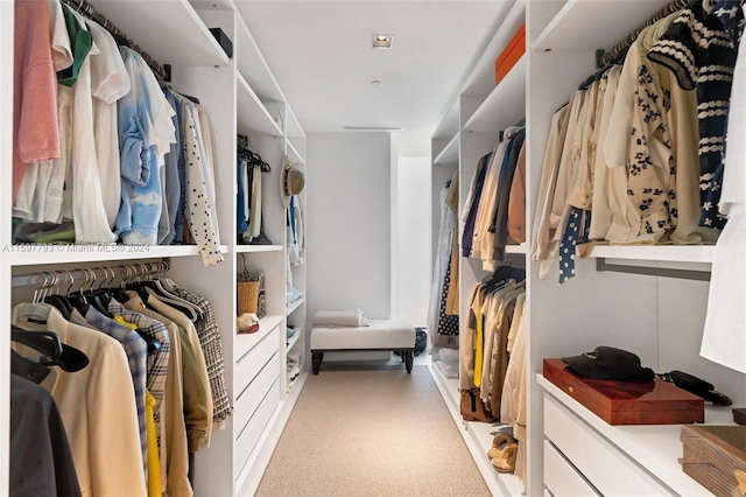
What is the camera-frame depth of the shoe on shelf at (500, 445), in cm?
213.5
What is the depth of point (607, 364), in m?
1.316
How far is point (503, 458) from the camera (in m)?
1.996
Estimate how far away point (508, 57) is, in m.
2.037
